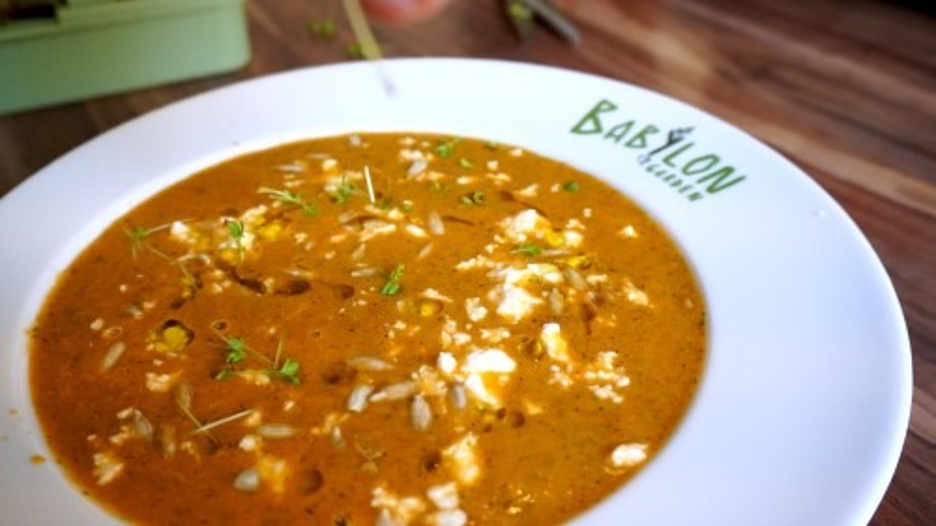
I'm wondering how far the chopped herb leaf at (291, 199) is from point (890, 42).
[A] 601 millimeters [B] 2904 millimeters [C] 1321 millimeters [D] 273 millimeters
D
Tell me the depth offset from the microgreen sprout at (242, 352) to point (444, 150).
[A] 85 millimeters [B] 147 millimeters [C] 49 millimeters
A
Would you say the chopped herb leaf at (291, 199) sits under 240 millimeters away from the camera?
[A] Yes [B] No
B
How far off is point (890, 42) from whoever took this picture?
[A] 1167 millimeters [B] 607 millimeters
B
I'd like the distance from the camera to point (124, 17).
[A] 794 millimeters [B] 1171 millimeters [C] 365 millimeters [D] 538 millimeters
D
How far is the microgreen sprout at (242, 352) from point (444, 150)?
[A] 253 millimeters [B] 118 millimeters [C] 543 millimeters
B
